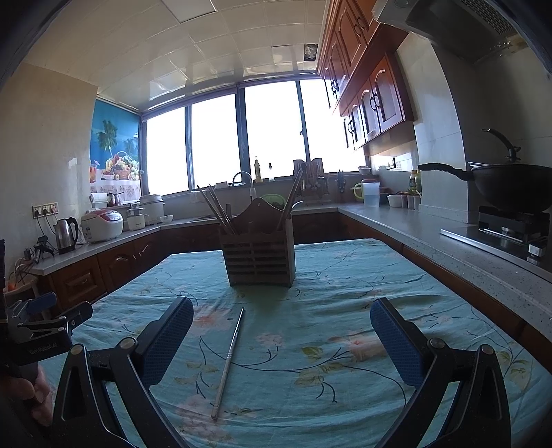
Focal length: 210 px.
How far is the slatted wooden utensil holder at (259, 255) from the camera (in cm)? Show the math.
Real size ≈ 17.8 cm
Edge pixels: (254, 199), (259, 283)
Size in the image = √((259 − 254)² + (283 − 199)²) = 84 px
Distance = focal length × real size ÷ size in the image = 210 × 17.8 ÷ 84 = 44.5 cm
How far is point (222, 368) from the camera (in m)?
0.199
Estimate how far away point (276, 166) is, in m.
1.978
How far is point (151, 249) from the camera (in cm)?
136.5
